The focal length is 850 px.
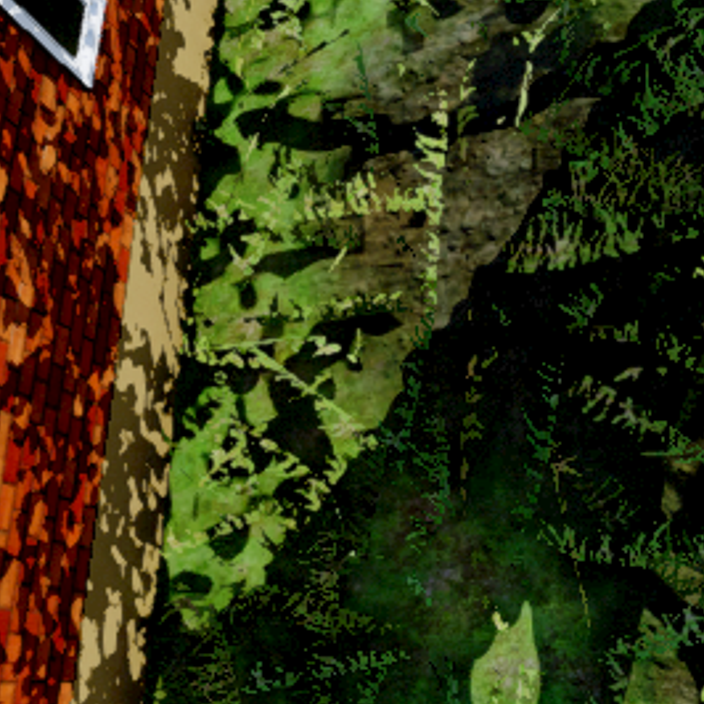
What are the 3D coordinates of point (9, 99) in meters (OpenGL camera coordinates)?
(-1.99, 1.47, -4.55)

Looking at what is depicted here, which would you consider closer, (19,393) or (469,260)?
(19,393)

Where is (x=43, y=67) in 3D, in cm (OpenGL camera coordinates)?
(-191, 176, -487)

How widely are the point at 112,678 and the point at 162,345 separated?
7.31 ft

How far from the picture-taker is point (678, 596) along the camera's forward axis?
15.6 feet

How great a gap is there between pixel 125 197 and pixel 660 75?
11.4 ft

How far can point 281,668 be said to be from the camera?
520cm

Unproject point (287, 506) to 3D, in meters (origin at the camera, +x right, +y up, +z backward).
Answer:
(-0.46, -0.99, -5.56)

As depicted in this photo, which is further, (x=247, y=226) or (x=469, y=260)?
(x=247, y=226)

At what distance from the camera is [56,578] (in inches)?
187

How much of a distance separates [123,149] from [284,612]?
325 centimetres

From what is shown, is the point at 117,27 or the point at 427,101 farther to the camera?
the point at 427,101

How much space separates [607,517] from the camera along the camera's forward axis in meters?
4.94

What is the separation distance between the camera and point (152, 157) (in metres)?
6.00

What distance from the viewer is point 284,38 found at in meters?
6.80

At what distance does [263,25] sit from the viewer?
6922 mm

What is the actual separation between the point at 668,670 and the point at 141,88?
4.79m

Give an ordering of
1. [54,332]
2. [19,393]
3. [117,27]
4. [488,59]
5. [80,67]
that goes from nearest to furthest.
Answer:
[19,393] → [54,332] → [80,67] → [117,27] → [488,59]

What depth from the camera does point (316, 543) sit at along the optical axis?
534 cm

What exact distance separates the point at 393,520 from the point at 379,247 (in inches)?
71.9

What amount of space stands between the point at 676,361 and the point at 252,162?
3256 millimetres

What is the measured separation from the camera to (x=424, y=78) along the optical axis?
6221 millimetres

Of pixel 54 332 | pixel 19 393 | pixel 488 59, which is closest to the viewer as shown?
pixel 19 393
